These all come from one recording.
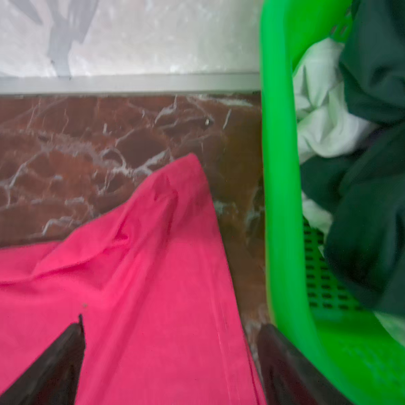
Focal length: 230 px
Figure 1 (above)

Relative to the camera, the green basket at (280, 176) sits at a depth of 0.11 m.
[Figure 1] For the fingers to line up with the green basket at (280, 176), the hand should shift 0.05 m right.
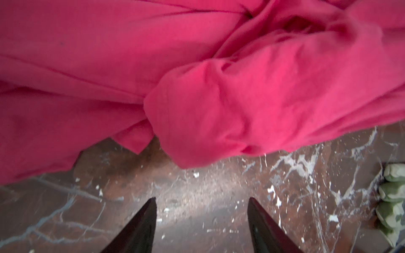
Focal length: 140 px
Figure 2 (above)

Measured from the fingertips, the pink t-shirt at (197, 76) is 0.08 m away.
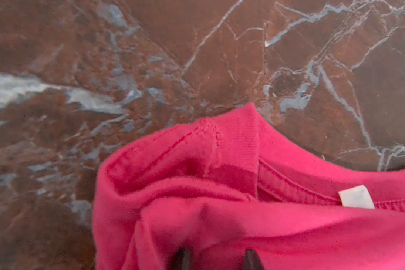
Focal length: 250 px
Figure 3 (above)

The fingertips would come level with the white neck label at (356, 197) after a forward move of 0.04 m.
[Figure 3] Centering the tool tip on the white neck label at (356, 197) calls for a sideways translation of 0.08 m right.
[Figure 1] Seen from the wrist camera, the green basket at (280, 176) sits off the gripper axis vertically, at 0.05 m up.
